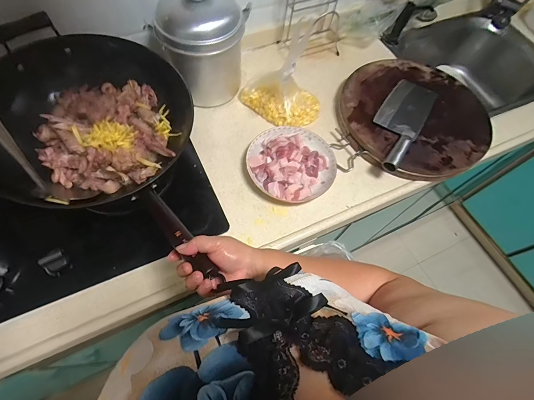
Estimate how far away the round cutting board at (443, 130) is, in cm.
75.1
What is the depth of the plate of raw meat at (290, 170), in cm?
66.6
